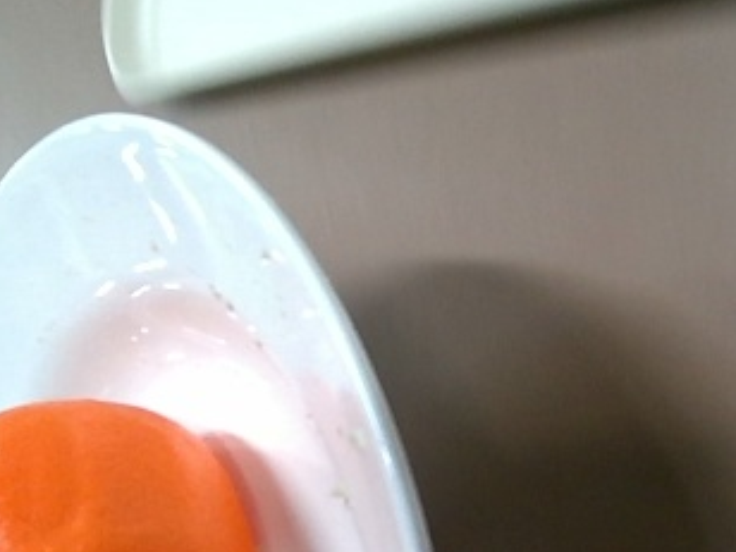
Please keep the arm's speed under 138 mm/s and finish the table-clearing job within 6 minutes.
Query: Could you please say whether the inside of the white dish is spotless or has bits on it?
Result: It has small bits on it.
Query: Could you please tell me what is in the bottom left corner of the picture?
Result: It is a smooth, rounded, bright orange object, though I can't tell exactly what it is.
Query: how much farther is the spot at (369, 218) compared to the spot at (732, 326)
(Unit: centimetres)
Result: Approximately 9.2 cm
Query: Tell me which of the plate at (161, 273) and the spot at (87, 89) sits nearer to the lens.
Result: The plate at (161, 273)
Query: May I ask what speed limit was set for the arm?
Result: Under 138 mm/s.
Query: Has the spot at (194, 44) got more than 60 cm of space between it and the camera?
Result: No
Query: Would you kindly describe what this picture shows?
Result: A glossy white dish with a rounded orange object at its lower end is seen close up over a brownish surface, with part of a pale, tray-like item at the top.
